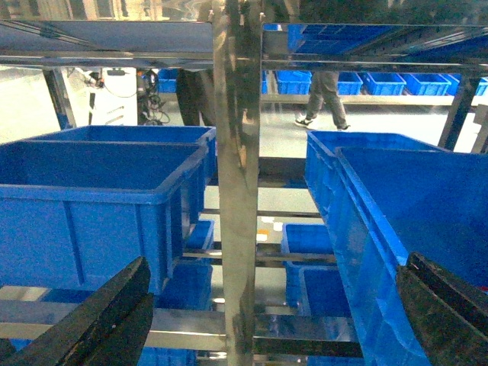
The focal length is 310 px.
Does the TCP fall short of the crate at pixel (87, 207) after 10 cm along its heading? Yes.
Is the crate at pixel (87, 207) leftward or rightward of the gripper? left
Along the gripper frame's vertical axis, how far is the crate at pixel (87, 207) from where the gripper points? 16.2 cm down.
